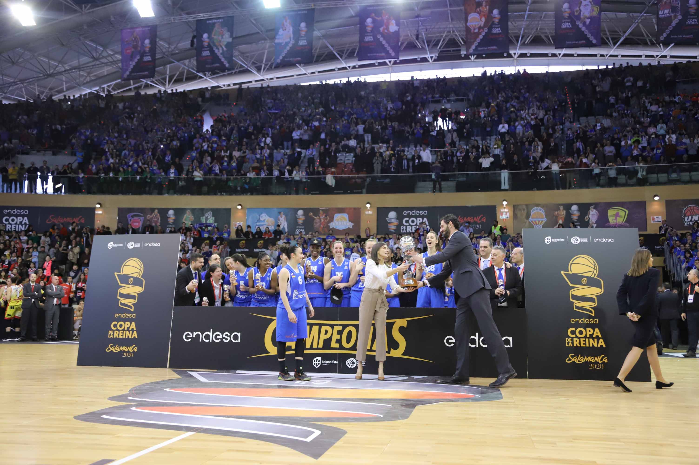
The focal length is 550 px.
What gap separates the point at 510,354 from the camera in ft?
25.8

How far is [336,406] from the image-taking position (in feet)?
18.1

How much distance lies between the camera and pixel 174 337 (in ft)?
29.0

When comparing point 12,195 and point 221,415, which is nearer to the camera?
point 221,415

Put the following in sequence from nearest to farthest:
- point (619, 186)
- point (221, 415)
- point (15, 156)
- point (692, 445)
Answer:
point (692, 445) < point (221, 415) < point (619, 186) < point (15, 156)

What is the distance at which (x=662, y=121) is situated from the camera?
2231 cm

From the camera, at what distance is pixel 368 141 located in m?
25.0

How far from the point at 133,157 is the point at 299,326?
68.7 feet

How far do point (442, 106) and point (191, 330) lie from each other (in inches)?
847

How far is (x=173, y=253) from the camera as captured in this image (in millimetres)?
9086

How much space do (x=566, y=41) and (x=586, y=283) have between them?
11.8 meters

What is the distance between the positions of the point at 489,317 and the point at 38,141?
85.7 ft

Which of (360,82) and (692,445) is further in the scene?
(360,82)

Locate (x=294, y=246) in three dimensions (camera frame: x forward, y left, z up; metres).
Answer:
(7.51, 0.74, -0.19)

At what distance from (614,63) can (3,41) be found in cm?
2989

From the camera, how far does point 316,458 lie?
364 centimetres

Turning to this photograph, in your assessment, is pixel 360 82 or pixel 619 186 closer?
pixel 619 186

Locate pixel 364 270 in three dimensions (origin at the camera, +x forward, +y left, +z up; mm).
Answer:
(8367, -234, -568)

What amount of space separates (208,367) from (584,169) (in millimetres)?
16056

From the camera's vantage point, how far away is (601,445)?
405 cm

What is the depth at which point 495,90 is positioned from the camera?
27.0m

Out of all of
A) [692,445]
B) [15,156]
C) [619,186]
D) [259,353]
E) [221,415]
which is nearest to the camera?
[692,445]

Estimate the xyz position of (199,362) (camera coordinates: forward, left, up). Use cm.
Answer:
(868, 235, -203)
